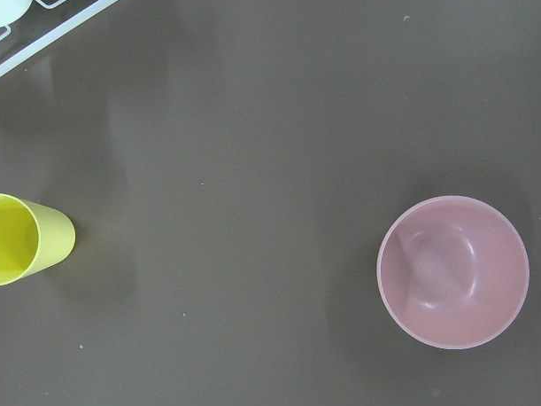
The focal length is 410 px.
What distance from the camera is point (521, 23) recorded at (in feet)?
1.375

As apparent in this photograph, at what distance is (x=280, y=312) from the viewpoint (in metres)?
0.408

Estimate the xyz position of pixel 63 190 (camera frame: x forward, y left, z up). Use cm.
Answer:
(41.6, 20.8, 1.3)

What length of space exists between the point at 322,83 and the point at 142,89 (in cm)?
18.2

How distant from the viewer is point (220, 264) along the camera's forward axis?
1.347 ft

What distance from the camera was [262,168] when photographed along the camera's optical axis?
0.415 m

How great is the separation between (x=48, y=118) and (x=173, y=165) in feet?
0.446

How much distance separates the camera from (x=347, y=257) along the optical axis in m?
0.411

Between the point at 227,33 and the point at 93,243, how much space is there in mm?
251

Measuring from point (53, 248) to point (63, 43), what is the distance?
8.35 inches

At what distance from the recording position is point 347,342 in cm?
40.7

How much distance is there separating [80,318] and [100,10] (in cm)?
31.2

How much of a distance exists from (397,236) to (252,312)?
160 millimetres

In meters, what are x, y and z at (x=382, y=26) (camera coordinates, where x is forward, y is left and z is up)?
(0.421, -0.114, 0.180)

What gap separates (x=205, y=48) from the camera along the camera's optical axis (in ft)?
1.385

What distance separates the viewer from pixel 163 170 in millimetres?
416

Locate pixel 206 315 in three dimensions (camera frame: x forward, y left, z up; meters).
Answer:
(0.408, 0.063, -0.111)

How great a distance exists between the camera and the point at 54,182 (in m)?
0.417
